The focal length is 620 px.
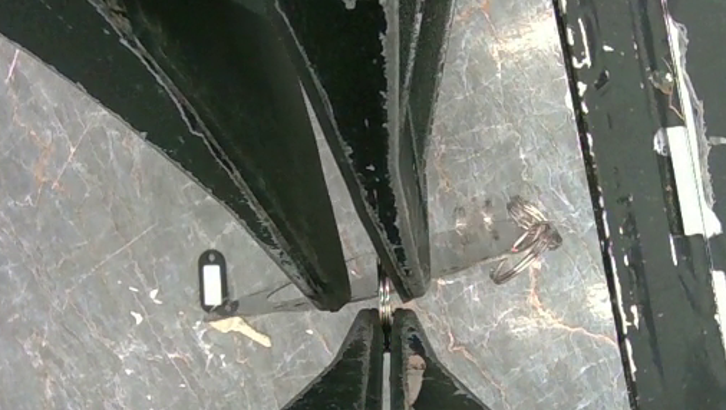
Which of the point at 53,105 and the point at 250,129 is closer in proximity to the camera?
the point at 250,129

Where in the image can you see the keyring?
(386,304)

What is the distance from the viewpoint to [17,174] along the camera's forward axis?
0.506 metres

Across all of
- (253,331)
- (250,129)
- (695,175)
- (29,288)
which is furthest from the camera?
(29,288)

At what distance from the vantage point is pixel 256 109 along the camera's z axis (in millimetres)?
117

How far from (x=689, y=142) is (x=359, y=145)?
349mm

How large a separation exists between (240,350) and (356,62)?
0.412 m

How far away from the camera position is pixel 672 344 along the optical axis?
1.286 ft

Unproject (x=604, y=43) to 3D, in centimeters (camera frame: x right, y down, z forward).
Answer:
(15.4, -10.2, 39.2)

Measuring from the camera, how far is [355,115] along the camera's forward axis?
97mm

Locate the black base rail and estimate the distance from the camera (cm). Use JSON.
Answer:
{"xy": [639, 184], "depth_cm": 39.2}

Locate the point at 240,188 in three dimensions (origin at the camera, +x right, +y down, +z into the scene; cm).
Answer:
(-2.1, -0.3, 11.1)

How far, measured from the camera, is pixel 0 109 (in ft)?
1.657

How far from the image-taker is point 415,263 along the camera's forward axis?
12.5 cm

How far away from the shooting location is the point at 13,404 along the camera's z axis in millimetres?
526

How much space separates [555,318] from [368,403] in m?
0.349

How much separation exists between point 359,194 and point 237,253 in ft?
1.206

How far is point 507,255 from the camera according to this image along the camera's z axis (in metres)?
0.416

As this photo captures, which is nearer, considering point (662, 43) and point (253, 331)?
point (662, 43)
